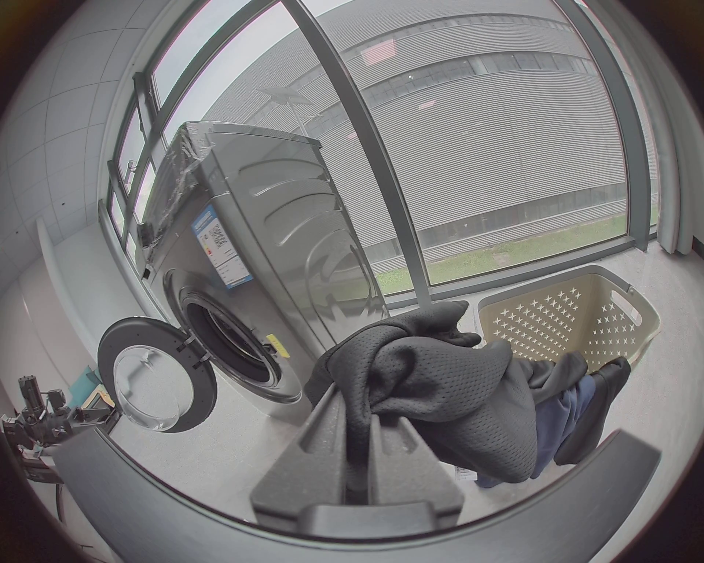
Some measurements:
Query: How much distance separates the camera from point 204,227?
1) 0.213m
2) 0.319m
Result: 1
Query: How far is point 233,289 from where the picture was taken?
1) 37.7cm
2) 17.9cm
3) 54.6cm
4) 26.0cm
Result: 4
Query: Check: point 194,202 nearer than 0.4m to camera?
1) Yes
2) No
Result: 1
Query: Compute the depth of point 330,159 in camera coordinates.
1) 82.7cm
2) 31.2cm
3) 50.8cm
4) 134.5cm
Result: 1
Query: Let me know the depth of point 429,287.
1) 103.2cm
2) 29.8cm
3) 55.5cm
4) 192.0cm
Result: 1
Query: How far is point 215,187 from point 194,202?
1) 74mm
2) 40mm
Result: 2
